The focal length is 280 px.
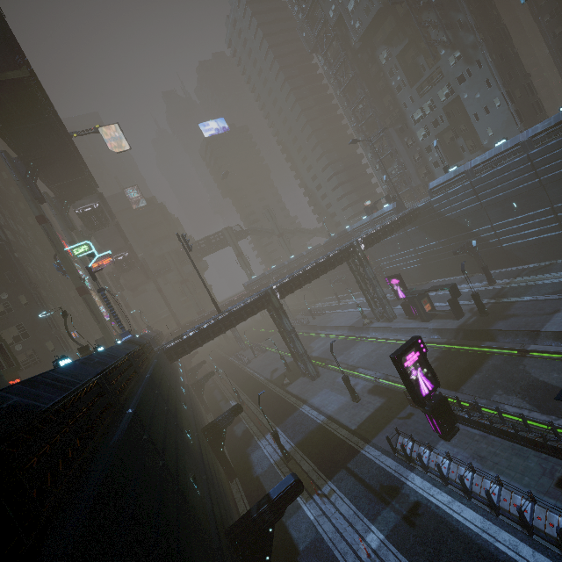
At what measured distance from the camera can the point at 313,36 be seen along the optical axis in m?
56.4

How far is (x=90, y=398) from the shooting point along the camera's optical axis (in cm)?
735

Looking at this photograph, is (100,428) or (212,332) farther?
(212,332)

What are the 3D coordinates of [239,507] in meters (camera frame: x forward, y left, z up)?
(19.86, 2.95, -15.98)

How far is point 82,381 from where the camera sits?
25.3 feet

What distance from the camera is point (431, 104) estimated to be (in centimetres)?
4716

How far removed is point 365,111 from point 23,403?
2594 inches

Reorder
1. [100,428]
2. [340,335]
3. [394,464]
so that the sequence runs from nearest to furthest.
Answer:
[100,428]
[394,464]
[340,335]

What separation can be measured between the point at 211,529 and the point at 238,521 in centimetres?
148

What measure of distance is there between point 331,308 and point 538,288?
125 feet

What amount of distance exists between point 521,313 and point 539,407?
10936 millimetres

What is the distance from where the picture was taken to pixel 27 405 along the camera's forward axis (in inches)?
206

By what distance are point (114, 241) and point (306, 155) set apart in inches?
2129

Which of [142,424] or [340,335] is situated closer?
[142,424]

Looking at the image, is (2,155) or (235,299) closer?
(2,155)

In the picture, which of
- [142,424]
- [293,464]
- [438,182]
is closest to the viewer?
[142,424]

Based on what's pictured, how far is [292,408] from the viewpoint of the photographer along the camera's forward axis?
29.1 meters

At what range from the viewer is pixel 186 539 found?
708 cm

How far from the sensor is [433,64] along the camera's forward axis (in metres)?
47.0

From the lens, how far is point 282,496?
12.3 meters

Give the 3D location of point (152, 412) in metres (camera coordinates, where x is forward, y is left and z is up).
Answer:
(10.97, 5.02, -5.12)

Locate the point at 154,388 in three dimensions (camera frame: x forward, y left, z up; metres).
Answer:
(13.41, 6.06, -5.14)

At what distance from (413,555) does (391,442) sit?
5.74 meters
